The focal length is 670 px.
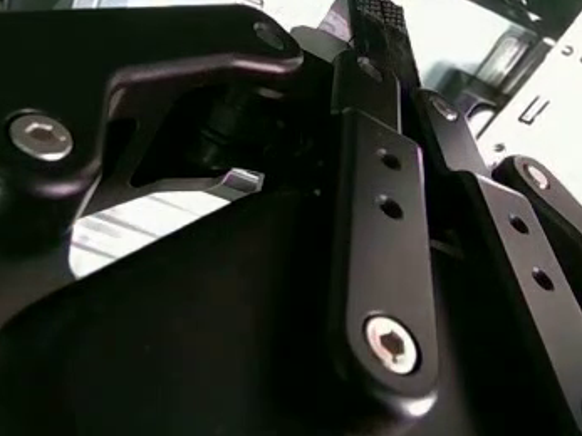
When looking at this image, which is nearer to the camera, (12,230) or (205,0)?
(12,230)

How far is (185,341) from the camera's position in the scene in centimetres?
7.0

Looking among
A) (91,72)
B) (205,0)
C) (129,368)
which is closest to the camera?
(129,368)

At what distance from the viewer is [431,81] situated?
0.718ft

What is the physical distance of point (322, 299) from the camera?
0.08 meters

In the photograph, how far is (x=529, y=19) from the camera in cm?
20.8

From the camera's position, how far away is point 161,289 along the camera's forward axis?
7.4cm

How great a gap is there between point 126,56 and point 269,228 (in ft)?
0.10

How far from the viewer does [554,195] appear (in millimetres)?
122

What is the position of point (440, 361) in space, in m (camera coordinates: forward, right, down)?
(0.084, 0.018, 0.017)

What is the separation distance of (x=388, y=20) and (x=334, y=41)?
0.83 inches

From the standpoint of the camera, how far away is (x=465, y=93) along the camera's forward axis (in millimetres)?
213

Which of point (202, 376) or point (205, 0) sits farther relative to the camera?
point (205, 0)

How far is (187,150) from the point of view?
0.12 meters

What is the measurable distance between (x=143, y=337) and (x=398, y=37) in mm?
103

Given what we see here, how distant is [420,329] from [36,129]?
0.05 m

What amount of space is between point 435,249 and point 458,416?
3.2 cm

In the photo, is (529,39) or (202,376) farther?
(529,39)

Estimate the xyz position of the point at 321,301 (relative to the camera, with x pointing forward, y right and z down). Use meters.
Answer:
(0.076, 0.003, 0.009)

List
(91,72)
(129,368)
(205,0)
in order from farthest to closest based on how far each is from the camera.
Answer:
(205,0), (91,72), (129,368)

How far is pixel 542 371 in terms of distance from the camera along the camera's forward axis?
78 millimetres

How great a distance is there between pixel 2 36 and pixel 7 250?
2.9 centimetres

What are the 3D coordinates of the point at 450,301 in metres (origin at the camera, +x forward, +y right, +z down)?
(0.095, 0.022, 0.012)
